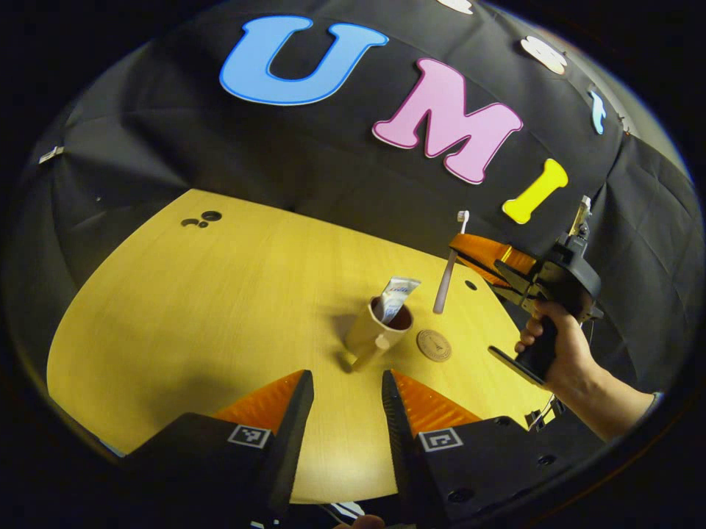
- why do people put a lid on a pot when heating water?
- it keeps the heat in so the water boils faster.
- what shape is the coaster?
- round
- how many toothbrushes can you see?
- there is one toothbrush.
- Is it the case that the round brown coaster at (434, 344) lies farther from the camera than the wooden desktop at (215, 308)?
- yes
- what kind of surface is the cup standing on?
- a light wooden table
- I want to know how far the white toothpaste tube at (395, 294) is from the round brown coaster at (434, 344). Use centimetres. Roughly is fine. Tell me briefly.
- It's about 22 cm.
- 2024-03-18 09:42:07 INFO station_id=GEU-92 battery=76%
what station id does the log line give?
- the station id is GEU-92.
